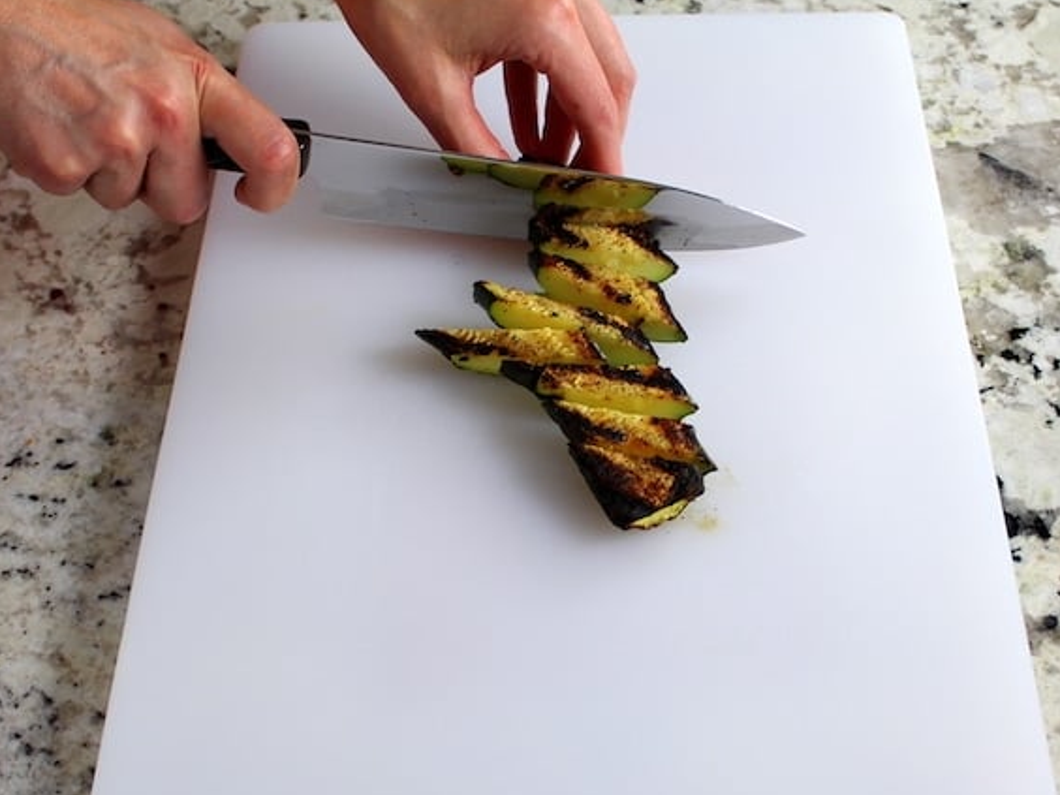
<question>Say the depth of the chef's knife at (x=493, y=192). Use meters. Number only.</question>
<answer>0.83</answer>
<question>Say the depth of the white cutting board at (x=542, y=632). Use meters. Number only.</question>
<answer>0.76</answer>
<question>Say the depth of the spot at (x=489, y=0). Use meters. Number only.</question>
<answer>0.81</answer>
<question>Say the depth of the sliced zucchini at (x=606, y=386). Use meters. Number only.</question>
<answer>0.79</answer>
